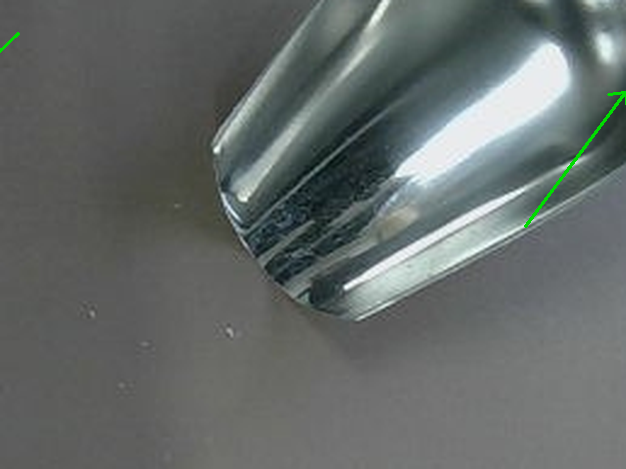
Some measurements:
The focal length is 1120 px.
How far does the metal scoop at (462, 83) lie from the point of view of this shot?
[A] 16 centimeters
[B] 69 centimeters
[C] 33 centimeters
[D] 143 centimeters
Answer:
[C]
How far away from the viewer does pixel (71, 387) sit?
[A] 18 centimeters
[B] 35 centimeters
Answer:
[B]
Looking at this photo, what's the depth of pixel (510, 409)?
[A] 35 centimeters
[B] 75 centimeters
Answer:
[A]
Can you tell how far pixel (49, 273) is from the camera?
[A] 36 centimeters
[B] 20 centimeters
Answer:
[A]
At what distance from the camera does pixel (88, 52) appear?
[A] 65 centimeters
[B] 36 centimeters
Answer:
[B]
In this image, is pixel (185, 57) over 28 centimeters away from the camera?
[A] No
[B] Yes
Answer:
[B]
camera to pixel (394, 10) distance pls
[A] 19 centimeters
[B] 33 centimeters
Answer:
[B]
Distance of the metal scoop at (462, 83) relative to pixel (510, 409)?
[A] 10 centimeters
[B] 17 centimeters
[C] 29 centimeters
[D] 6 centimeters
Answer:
[A]
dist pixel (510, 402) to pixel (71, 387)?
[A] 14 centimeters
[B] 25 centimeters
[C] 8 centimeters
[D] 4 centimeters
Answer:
[A]
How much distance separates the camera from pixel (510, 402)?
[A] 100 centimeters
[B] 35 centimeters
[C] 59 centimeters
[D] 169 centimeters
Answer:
[B]
